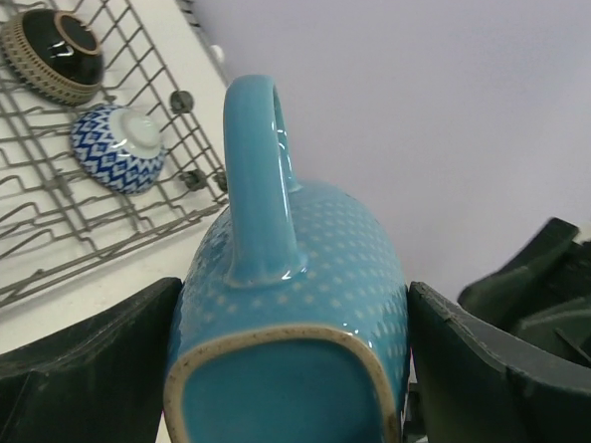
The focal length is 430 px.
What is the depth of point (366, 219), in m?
0.131
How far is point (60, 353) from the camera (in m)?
0.082
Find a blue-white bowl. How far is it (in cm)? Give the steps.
Position in the image: (114, 134)
Opposite edges: (101, 183), (133, 111)
Span in the image = √((133 − 101)² + (183 − 111)²) = 79 px
Physical span ≈ 9.5 cm
Depth = focal length × physical span / span in the image = 430 × 9.5 / 79 = 51.7 cm
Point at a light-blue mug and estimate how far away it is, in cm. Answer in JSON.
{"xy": [287, 378], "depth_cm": 9.0}
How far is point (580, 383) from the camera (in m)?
0.062
